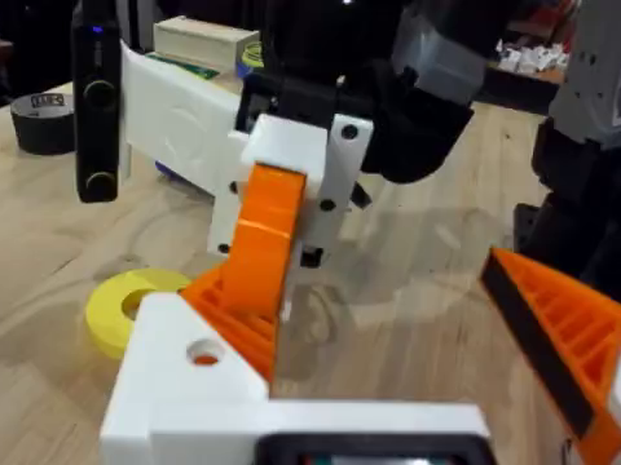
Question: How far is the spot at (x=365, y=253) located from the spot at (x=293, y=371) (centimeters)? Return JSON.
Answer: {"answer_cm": 16.9}

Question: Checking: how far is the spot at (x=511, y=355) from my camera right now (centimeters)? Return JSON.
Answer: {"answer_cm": 39.6}

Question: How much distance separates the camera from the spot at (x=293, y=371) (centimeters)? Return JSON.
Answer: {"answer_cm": 34.7}

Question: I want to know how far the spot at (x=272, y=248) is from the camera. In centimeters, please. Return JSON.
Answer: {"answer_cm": 15.8}

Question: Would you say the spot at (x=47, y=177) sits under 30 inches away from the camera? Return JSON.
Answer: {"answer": true}

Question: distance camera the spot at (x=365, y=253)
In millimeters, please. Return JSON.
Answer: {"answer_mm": 479}

